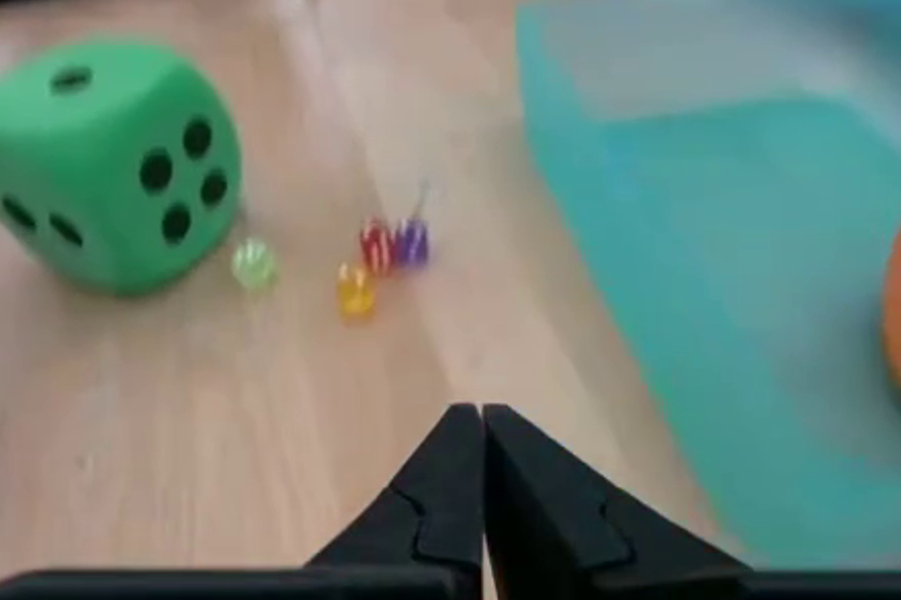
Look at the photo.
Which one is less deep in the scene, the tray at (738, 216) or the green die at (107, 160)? The green die, by the look of it.
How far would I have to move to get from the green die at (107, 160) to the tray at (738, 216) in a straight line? My estimate is 26.4cm.
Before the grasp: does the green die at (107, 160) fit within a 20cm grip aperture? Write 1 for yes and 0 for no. 1
